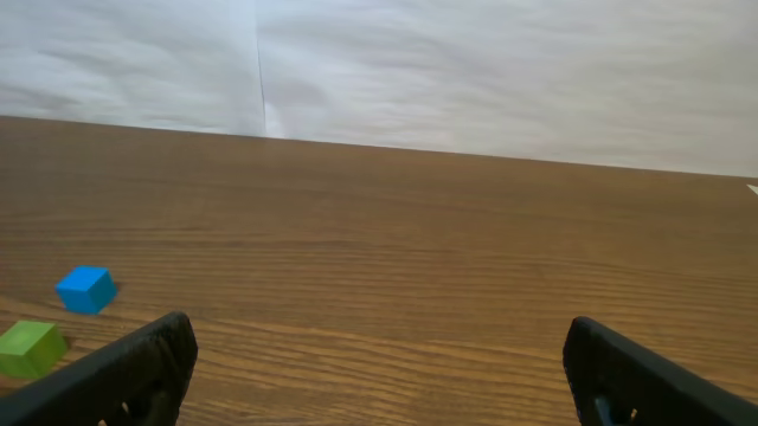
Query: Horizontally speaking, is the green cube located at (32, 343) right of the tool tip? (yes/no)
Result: No
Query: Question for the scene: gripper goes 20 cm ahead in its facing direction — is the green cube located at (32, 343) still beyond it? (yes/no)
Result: No
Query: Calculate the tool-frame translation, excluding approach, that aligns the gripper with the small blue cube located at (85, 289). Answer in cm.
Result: 23.5 cm to the left, 12.2 cm down
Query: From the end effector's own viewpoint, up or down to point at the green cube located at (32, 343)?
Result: Down
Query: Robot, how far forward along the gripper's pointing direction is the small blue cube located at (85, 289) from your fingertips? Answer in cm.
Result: 16.4 cm
